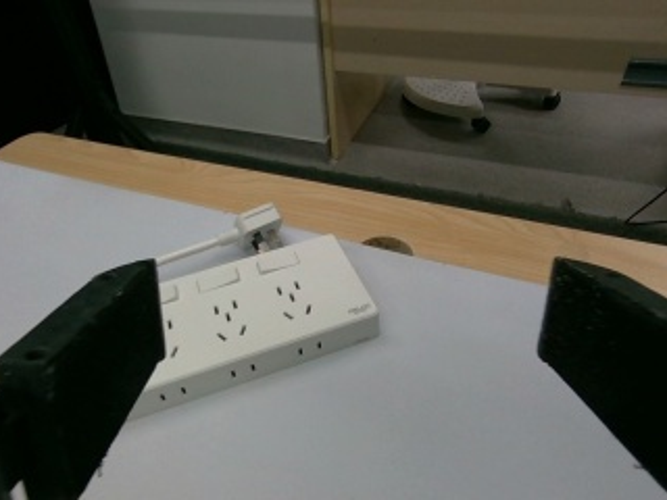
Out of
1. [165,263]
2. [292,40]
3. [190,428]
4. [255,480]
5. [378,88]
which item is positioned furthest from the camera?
[378,88]

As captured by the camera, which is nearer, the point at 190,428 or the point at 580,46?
the point at 190,428

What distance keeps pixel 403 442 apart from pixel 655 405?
0.649ft

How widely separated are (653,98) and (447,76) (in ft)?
3.412

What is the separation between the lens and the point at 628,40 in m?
1.122

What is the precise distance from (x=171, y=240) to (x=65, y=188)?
0.564 feet

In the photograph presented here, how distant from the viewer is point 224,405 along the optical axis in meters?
0.275

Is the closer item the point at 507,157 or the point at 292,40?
the point at 292,40

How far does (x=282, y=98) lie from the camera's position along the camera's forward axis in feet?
5.013

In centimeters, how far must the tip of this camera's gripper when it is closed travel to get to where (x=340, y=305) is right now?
18.6

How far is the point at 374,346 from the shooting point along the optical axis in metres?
0.301

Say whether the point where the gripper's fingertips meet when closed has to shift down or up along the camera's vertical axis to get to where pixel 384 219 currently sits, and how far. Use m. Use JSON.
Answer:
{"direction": "up", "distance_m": 0.035}

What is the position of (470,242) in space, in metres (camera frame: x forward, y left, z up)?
(0.402, -0.119, 0.006)

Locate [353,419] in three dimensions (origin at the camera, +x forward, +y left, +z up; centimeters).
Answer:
(26.4, -1.1, -9.9)

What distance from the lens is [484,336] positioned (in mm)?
302

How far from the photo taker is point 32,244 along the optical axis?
40.1 cm

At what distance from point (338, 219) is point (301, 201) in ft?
0.167

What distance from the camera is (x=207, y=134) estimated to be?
174.2cm

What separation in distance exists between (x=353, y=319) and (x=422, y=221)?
170 millimetres

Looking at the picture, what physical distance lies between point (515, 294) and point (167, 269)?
10.60 inches

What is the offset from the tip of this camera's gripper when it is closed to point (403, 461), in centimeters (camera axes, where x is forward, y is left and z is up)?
(13.3, -3.4, -10.8)

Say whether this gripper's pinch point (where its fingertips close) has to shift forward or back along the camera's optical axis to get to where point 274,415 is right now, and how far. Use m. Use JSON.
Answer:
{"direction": "forward", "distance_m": 0.155}

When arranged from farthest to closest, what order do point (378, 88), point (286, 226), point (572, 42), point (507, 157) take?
point (378, 88) → point (507, 157) → point (572, 42) → point (286, 226)

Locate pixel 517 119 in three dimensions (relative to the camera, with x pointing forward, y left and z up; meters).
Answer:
(1.765, -0.704, 0.499)

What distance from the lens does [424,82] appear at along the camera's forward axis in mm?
1819

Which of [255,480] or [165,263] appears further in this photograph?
[165,263]

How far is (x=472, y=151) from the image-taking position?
1.621m
